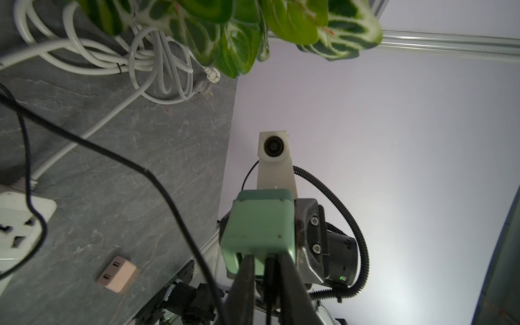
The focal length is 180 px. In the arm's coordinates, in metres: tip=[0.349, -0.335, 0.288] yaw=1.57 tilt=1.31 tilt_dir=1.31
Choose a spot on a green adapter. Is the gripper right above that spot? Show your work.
Green adapter: pixel (259, 221)
Spot straight below the gripper: (262, 263)
Error right in the image: about 0.014 m
Error up in the image: about 0.012 m
Image right, in the arm's axes = (cos(yaw), sin(yaw)) = (cos(1.57), sin(1.57)) = (0.001, 1.000)
Image up, in the arm's axes = (-sin(yaw), cos(yaw)) = (-1.000, 0.001)
Move = error right * image right + error up * image up = 0.014 * (0.001, 1.000) + 0.012 * (-1.000, 0.001) = (-0.012, 0.014) m
New position = tip + move = (0.349, -0.335) + (-0.012, 0.014) = (0.337, -0.321) m
Length of the move = sqrt((-0.012)^2 + 0.014^2) = 0.018 m
Lined up (within 0.02 m)? 0.018 < 0.02, so yes
